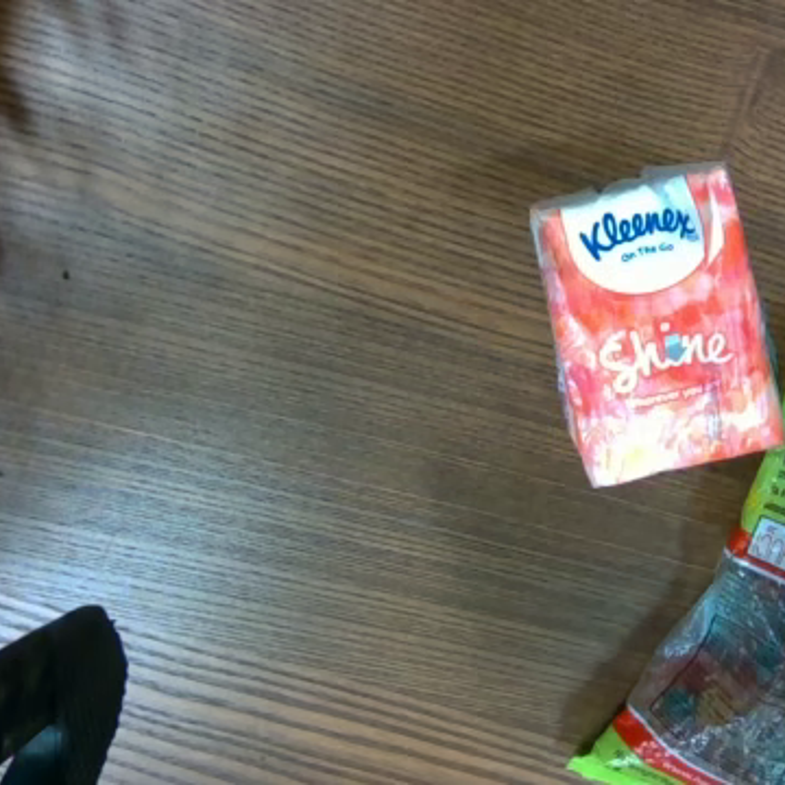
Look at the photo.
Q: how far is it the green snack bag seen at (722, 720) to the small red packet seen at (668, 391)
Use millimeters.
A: 109 millimeters
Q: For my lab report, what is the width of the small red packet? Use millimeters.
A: 50 millimeters
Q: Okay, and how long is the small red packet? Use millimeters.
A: 73 millimeters
